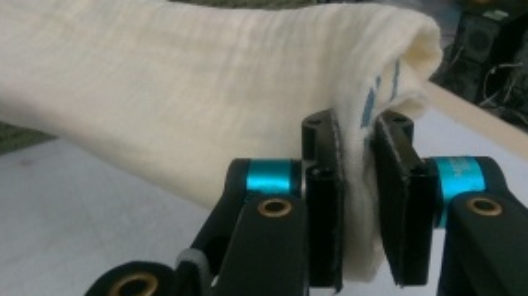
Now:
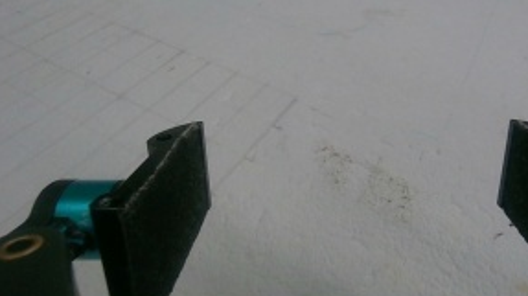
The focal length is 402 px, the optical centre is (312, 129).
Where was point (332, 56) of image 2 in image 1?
out of view
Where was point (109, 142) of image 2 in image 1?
out of view
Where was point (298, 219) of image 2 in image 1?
out of view
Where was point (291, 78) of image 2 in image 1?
out of view
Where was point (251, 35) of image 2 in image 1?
out of view
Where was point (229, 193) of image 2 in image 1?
out of view
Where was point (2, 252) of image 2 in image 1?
on the gripper
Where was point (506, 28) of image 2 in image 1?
out of view
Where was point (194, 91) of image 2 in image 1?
out of view
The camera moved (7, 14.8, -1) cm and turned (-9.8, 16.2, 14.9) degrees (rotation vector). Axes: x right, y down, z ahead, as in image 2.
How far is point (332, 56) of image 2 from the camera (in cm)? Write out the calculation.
Match in image 1: out of view, so can't triangulate
Estimated depth ≈ 24.1 cm
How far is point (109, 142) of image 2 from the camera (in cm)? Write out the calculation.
Match in image 1: out of view, so can't triangulate
Estimated depth ≈ 18.3 cm
